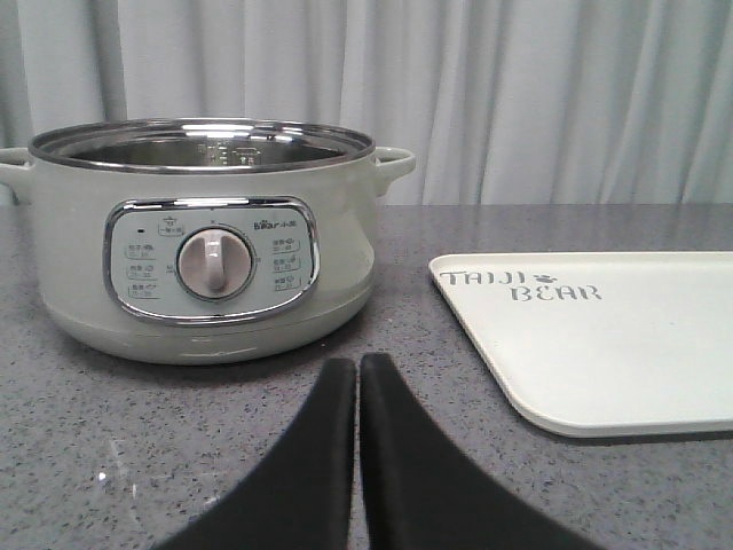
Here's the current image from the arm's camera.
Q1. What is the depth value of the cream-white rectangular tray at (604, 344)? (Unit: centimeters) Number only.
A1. 40.8

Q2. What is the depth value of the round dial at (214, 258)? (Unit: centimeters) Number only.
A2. 30.7

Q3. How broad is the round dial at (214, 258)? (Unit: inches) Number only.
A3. 1.5

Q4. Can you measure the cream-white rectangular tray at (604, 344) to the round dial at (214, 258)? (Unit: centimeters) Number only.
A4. 28.1

